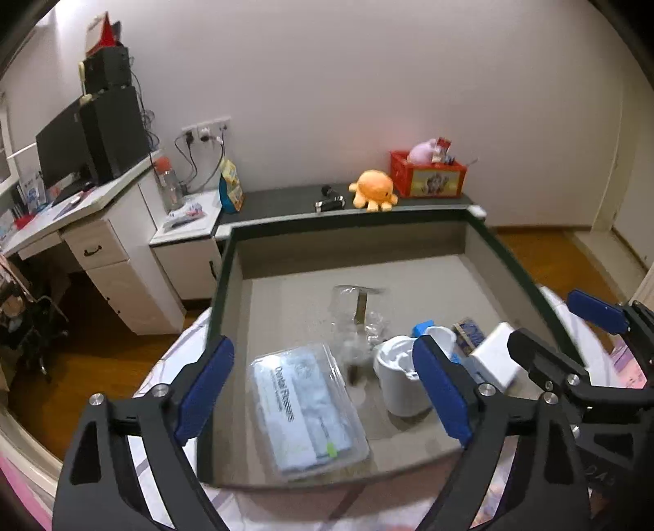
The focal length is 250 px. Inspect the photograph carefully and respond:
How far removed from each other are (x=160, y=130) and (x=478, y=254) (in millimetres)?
1304

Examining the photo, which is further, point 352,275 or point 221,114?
point 221,114

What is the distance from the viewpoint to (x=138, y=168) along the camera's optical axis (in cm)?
76.2

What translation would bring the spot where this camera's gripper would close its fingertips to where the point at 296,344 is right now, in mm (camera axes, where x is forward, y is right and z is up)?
(77, -20, -30)

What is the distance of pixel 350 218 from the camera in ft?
0.854

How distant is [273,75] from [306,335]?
42.49 inches

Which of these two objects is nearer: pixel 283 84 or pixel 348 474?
pixel 348 474

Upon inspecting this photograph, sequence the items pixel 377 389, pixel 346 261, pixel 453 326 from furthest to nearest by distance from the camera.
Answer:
1. pixel 346 261
2. pixel 453 326
3. pixel 377 389

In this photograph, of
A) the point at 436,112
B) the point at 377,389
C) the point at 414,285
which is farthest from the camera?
the point at 436,112

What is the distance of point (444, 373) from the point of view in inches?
3.10

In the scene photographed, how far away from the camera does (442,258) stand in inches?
11.08

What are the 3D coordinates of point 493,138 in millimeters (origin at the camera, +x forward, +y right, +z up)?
(1058, 1000, 756)

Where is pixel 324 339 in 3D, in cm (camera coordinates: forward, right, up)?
(21.1, 0.3, -6.0)

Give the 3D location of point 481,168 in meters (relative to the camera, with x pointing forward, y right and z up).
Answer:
(1.187, 0.956, 0.600)

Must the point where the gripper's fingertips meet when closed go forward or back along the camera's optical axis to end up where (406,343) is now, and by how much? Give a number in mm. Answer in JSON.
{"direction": "forward", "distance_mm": 23}

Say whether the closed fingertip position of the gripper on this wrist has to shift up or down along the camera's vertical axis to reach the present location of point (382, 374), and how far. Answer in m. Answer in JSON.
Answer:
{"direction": "down", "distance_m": 0.030}

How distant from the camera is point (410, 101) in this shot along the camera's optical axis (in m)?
0.937

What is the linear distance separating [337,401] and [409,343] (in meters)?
0.060

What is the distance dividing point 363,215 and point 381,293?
84mm

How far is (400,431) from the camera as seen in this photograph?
14.6cm

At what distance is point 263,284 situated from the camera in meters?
0.262

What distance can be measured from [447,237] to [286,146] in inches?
38.67

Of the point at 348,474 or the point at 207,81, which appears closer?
the point at 348,474

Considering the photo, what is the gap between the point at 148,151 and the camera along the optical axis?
862 millimetres

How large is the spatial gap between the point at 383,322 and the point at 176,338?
113.4 centimetres

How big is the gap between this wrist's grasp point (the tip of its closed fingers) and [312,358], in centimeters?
4.4

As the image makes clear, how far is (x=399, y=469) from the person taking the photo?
0.124 meters
